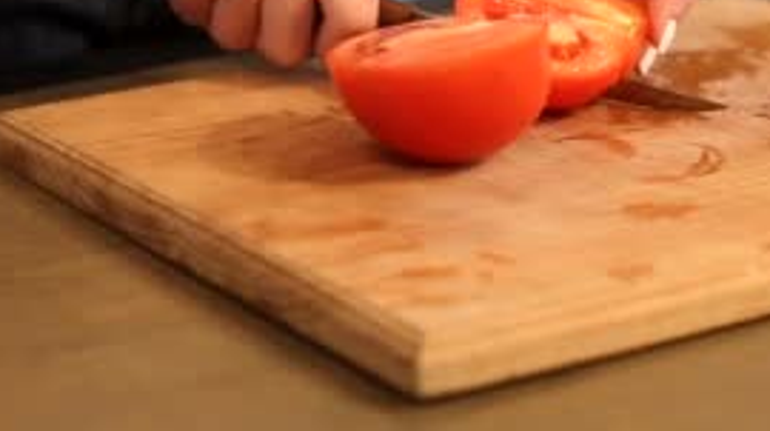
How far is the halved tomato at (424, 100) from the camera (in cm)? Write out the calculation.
Edge pixels: (334, 89), (550, 58)
Actual span ~ 9.4 cm
Span in the image = sqrt((550 - 334)**2 + (89 - 58)**2) = 218 px
Focal length ~ 2350 px
Distance = focal length * actual span / span in the image = 2350 * 9.4 / 218 = 101.3 cm
